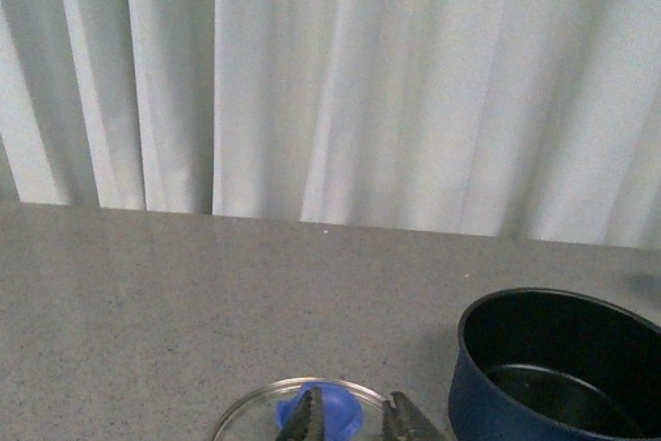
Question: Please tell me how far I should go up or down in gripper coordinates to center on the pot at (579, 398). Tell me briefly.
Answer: Go 23.1cm down.

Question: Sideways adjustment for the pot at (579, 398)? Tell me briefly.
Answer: I'd say 23.2cm right.

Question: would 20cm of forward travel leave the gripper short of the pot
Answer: Yep.

